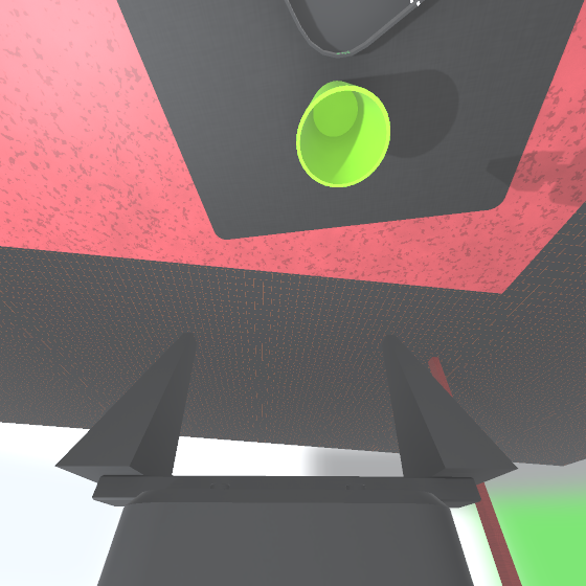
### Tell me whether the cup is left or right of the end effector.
Going by the photo, right.

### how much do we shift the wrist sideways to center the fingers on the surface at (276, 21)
Roughly 1.4 cm to the left.

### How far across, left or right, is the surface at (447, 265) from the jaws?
For the surface at (447, 265): 24.8 cm to the right.

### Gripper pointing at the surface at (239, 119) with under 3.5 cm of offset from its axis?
No

